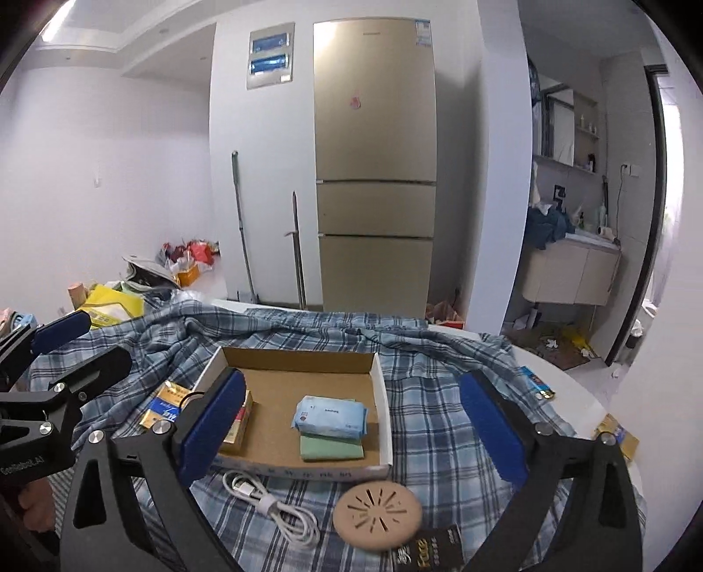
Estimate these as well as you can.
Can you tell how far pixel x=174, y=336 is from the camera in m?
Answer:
0.422 m.
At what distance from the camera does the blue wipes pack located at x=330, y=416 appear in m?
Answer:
0.282 m.
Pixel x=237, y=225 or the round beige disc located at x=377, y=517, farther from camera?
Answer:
Pixel x=237, y=225.
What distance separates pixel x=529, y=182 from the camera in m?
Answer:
1.019 m.
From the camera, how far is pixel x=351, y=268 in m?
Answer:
1.284 m.
